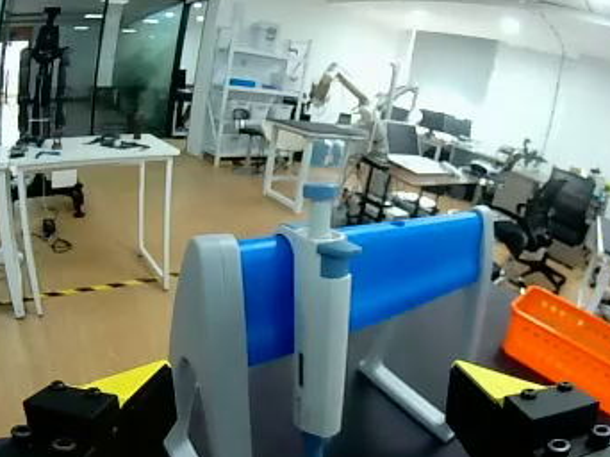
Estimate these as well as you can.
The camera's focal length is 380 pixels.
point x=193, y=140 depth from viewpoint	4.9m
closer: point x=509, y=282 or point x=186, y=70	point x=509, y=282
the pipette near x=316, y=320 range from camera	0.2m
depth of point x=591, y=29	2.7m
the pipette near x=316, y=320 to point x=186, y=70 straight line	6.1m
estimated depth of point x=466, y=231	0.3m
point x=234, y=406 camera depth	0.2m
